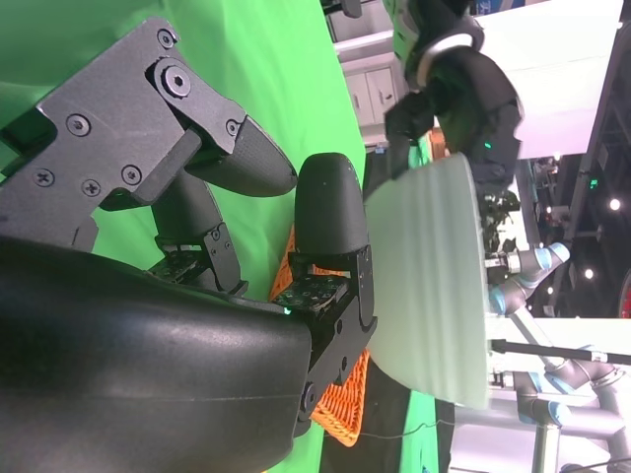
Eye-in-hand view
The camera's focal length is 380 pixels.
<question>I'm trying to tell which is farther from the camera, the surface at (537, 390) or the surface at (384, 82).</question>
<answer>surface at (384, 82)</answer>
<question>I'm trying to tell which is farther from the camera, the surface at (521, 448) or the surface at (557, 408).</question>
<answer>surface at (521, 448)</answer>
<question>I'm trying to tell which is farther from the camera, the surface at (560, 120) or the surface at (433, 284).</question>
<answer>surface at (560, 120)</answer>
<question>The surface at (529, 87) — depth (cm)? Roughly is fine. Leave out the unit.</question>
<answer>238</answer>
